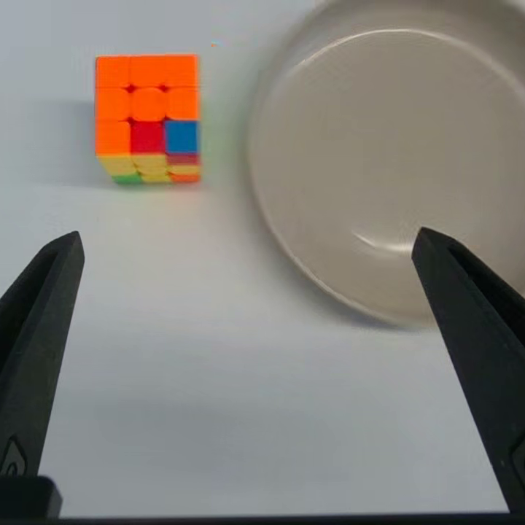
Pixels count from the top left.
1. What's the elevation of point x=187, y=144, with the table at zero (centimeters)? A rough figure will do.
6 cm
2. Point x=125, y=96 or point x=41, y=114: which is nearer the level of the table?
Point x=41, y=114
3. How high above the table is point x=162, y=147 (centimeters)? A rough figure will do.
6 cm
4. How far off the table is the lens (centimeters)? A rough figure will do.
30 cm
